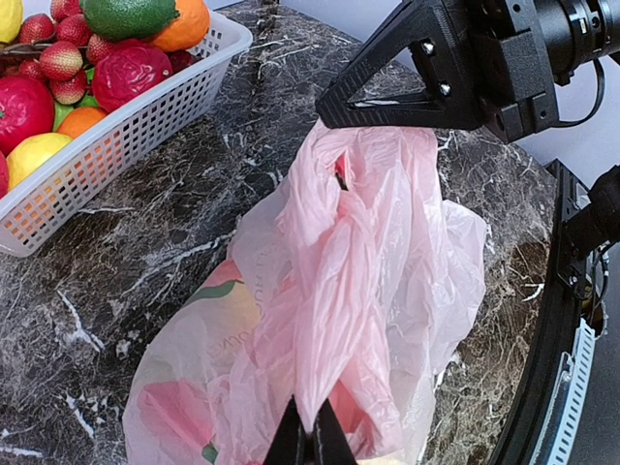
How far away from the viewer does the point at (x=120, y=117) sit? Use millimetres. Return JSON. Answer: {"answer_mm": 209}
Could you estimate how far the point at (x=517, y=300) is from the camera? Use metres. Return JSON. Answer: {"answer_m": 0.328}
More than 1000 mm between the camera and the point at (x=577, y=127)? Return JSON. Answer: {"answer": false}
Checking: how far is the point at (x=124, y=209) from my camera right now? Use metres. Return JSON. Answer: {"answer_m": 0.289}
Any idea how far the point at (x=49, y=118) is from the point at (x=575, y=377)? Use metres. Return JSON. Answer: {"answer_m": 0.627}
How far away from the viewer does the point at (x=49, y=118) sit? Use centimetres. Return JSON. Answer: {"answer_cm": 21.6}
